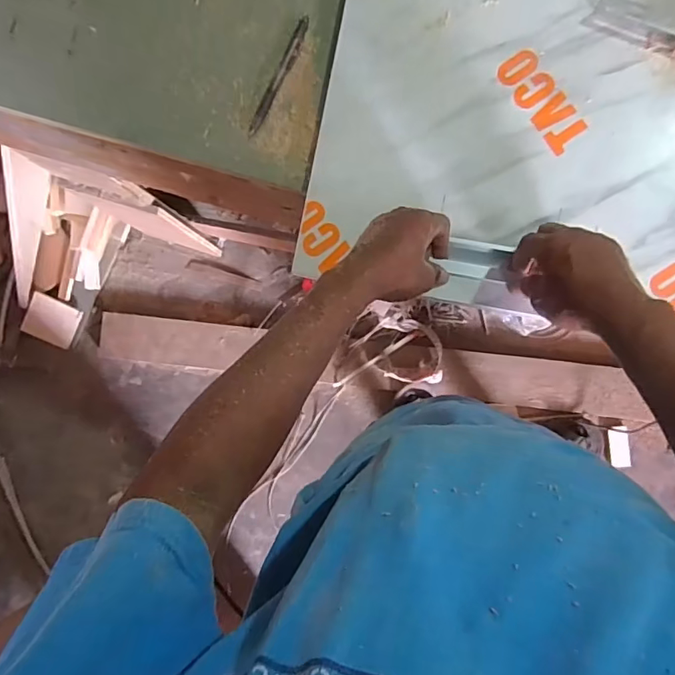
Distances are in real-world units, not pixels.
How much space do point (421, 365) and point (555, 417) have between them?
1.221 ft

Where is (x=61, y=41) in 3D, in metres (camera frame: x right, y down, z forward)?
(-0.340, -0.362, 0.674)

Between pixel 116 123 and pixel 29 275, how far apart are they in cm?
103.4

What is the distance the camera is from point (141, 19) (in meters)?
0.65

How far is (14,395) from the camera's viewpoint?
1610 mm

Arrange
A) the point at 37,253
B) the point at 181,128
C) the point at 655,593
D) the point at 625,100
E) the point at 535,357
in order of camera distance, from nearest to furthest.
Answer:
the point at 655,593 → the point at 625,100 → the point at 181,128 → the point at 535,357 → the point at 37,253

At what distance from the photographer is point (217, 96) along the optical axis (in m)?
0.63

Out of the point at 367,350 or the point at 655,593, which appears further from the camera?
the point at 367,350

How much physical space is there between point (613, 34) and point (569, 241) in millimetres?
264

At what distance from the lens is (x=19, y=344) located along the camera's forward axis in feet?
5.15

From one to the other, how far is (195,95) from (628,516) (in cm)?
62.2

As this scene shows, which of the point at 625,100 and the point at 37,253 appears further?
the point at 37,253

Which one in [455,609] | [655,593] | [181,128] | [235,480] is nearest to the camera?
[455,609]

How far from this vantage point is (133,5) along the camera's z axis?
25.94 inches

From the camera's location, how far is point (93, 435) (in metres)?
1.56

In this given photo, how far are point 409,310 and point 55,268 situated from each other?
41.00 inches

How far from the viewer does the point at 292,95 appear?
0.62 metres

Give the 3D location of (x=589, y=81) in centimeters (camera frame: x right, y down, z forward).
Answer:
(26.3, -26.4, 55.2)

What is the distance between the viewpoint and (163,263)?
154.1 cm

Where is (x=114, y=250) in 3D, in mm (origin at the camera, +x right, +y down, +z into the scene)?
(-659, -249, 1551)

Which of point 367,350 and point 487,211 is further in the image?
point 367,350

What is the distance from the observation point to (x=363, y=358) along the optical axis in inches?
54.68

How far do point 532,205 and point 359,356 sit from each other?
88.0 cm
